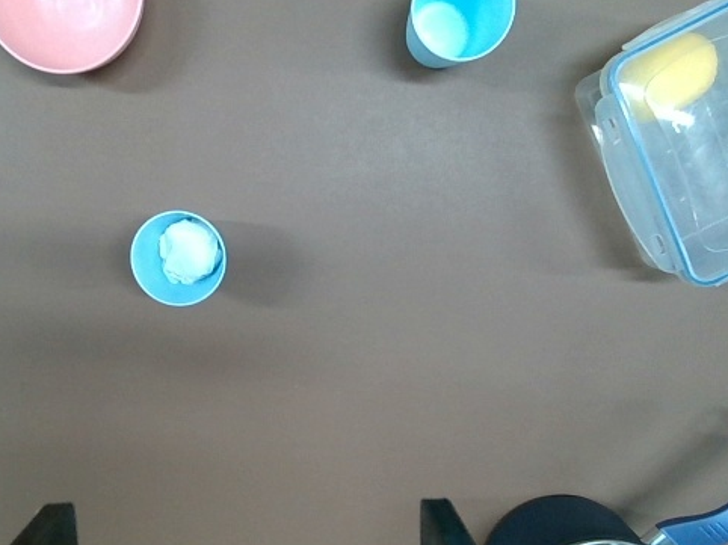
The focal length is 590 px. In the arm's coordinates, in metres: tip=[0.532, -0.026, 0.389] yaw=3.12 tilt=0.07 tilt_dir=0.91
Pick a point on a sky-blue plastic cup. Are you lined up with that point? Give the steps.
Sky-blue plastic cup: pixel (145, 254)
Spot straight below the gripper: (291, 287)
Error right in the picture ≈ -0.125 m
Error up in the picture ≈ 0.035 m
Picture right, in the arm's axes = (cos(yaw), sin(yaw)) = (cos(3.12), sin(3.12)) = (-1.000, 0.022)
Picture up, in the arm's axes = (-sin(yaw), cos(yaw)) = (-0.022, -1.000)
Move = error right · picture right + error up · picture up = -0.125 · (-1.000, 0.022) + 0.035 · (-0.022, -1.000) = (0.124, -0.038) m
Target = tip + move = (0.532, -0.026) + (0.124, -0.038) = (0.656, -0.064) m
Distance to move = √(0.124² + (-0.038)²) = 0.130 m
Lined up (within 0.02 m)? 0.130 ≥ 0.02, so no
